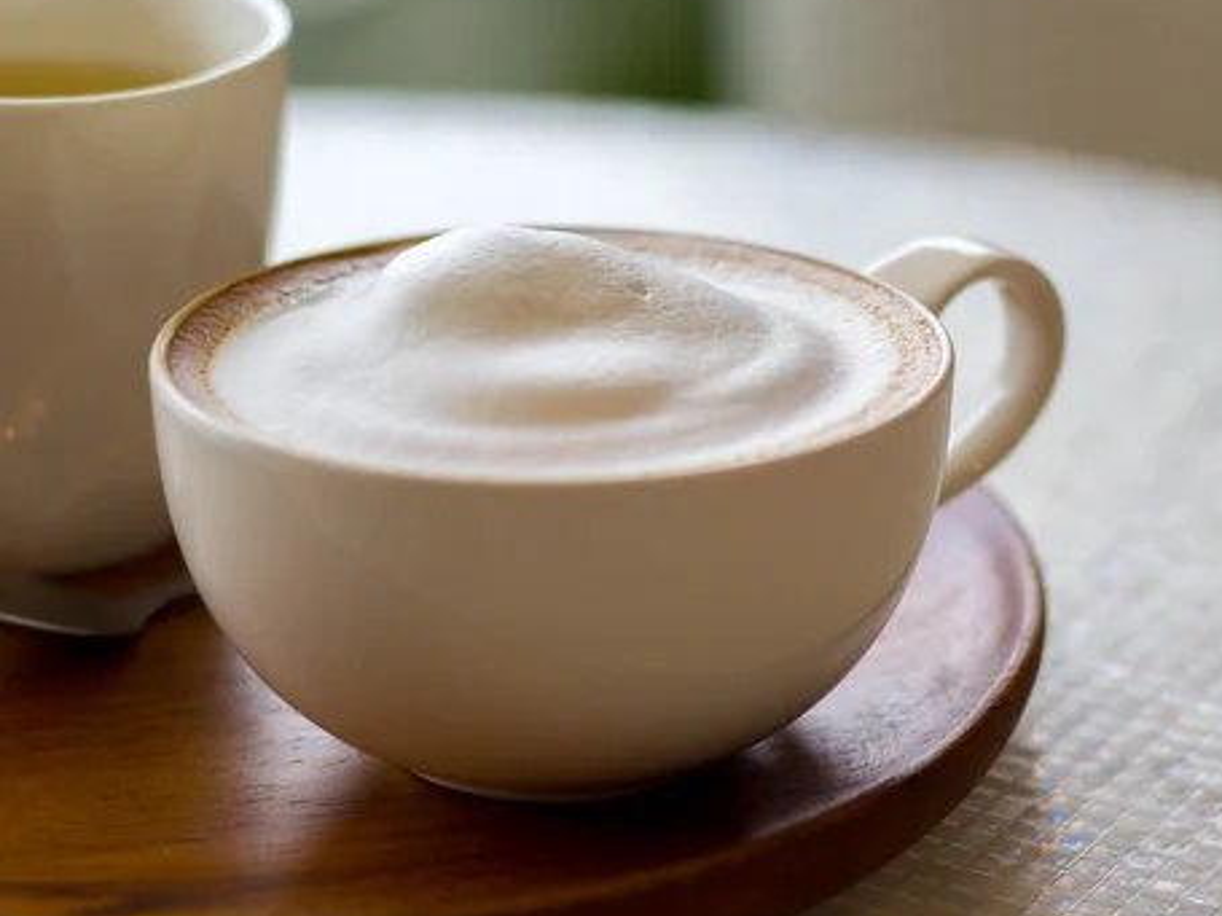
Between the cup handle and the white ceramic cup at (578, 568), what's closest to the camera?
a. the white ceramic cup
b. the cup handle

a

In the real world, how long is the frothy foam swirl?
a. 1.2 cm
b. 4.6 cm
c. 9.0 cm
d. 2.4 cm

c

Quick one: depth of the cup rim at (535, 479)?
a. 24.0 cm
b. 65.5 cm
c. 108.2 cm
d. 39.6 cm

d

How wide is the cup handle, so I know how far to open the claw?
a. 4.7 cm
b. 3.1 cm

b

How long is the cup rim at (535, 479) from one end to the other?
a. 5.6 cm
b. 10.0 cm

b

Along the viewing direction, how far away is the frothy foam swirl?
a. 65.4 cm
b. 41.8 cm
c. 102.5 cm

b

